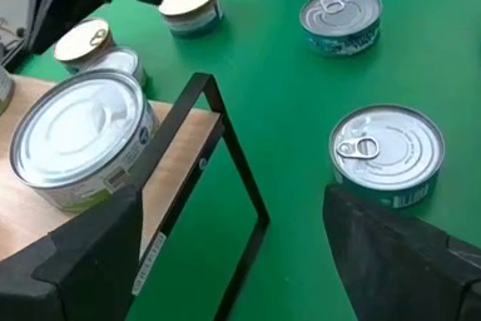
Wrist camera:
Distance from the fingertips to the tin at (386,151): 254 millimeters.
